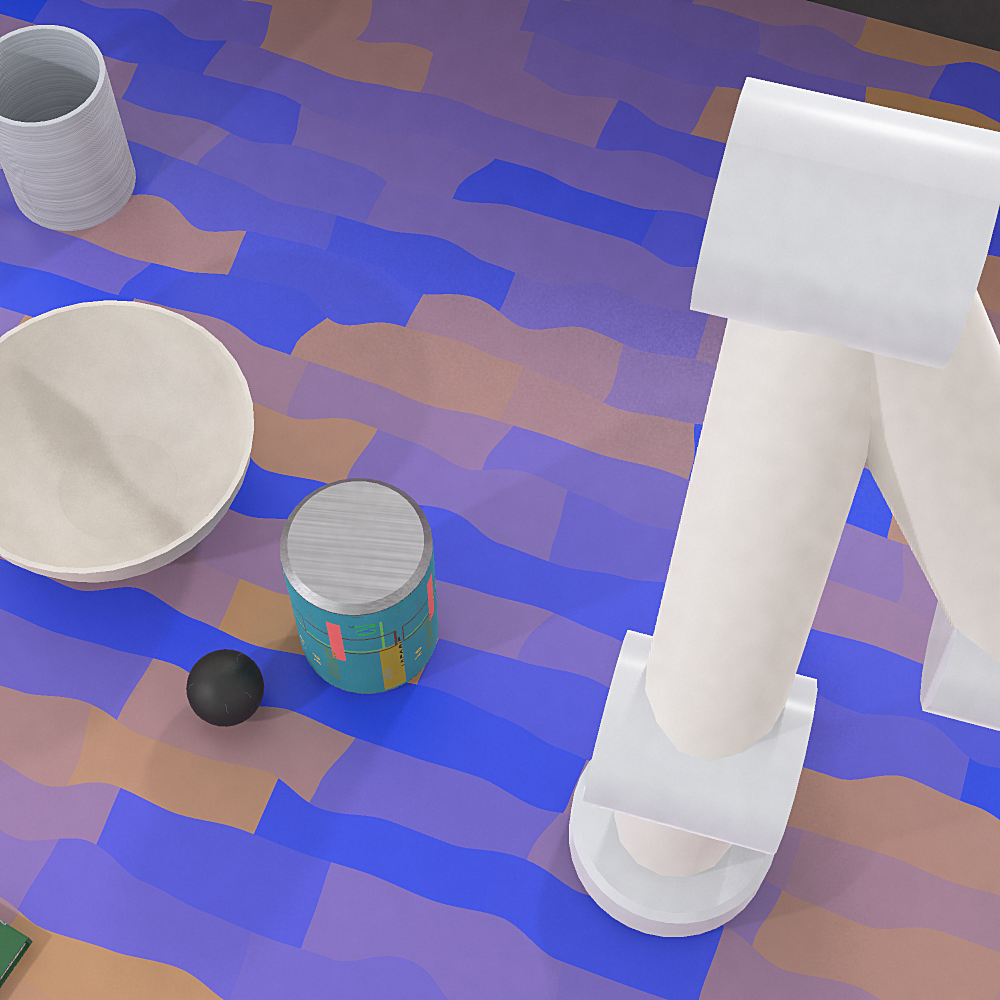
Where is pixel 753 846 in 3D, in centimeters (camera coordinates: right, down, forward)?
(10.7, 14.6, 72.4)

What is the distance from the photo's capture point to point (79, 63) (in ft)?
3.337

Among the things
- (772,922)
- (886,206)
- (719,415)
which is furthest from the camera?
(772,922)

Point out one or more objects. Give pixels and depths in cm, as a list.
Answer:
- bowl (116,439): 97.4 cm
- ball (225,687): 86.8 cm

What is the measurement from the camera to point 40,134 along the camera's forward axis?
0.968 metres

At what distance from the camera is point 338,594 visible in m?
0.813

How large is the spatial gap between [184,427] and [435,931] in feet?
1.044

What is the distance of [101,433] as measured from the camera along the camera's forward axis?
97.5 cm

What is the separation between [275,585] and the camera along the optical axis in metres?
0.937

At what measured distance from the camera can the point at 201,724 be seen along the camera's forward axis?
2.949ft

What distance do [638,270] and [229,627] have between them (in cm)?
32.9

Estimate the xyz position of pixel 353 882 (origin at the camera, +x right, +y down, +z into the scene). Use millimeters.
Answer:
(-73, 192, 860)

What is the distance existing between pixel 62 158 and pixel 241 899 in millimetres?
436

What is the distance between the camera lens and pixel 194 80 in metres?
1.103

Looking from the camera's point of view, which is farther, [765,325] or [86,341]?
[86,341]

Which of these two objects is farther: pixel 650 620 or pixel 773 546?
pixel 650 620

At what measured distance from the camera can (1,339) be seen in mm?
933

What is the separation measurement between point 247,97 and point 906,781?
587 mm
